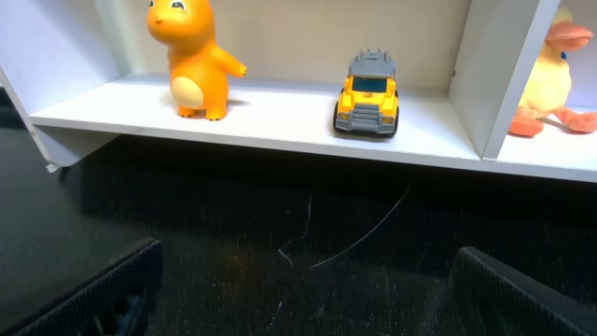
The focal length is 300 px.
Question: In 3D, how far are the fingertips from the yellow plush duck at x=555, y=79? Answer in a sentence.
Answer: The yellow plush duck at x=555, y=79 is located 351mm from the end effector's fingertips.

